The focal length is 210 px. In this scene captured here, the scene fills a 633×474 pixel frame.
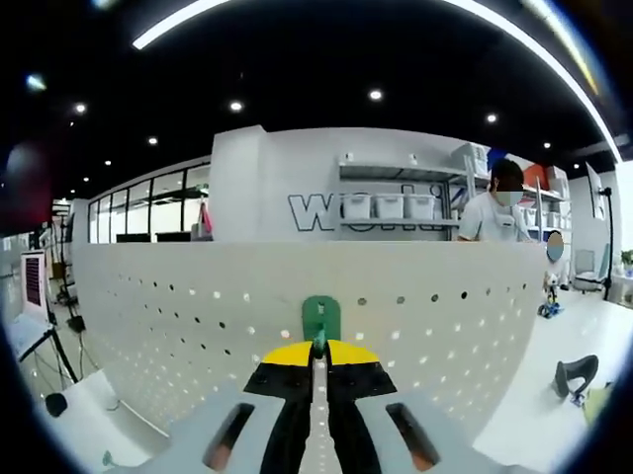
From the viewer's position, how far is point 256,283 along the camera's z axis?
13.5 centimetres

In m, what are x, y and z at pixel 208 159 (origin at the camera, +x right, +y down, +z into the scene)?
(-2.031, -1.540, 3.184)

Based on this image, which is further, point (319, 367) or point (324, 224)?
point (324, 224)

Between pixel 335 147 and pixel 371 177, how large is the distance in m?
0.652

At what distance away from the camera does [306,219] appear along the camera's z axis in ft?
8.455

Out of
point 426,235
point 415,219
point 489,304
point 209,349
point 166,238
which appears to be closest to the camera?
point 489,304

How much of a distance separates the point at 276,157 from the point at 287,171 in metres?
0.259

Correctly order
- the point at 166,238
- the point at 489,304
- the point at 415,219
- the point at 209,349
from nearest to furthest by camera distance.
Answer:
1. the point at 489,304
2. the point at 209,349
3. the point at 415,219
4. the point at 166,238

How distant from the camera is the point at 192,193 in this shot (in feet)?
10.459

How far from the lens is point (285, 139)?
253.5 cm

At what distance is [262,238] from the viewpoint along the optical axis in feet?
8.390

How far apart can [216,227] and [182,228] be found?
144.9 cm

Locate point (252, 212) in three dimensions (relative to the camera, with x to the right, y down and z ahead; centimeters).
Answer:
(-80.8, -37.6, 240.0)

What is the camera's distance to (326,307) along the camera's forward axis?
13.1cm

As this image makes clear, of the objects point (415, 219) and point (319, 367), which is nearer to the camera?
point (319, 367)

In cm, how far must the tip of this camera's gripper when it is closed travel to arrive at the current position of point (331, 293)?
2.4

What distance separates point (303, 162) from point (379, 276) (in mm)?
2646

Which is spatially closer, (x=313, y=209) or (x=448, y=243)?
(x=448, y=243)

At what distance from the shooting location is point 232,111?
2.350 meters

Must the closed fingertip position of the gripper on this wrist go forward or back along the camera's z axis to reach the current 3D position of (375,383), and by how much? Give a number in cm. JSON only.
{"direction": "back", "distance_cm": 6.0}

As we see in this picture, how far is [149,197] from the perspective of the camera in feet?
10.697

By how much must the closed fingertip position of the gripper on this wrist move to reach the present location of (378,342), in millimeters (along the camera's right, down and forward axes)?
(29, 13, 2)

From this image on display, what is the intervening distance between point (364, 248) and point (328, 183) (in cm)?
252.8

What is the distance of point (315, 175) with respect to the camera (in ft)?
8.321

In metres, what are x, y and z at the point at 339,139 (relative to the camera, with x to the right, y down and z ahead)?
(0.258, -1.376, 2.502)

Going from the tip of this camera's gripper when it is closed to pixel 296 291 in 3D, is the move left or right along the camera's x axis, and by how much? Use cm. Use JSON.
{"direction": "left", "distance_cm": 2.7}

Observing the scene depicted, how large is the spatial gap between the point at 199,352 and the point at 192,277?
71mm
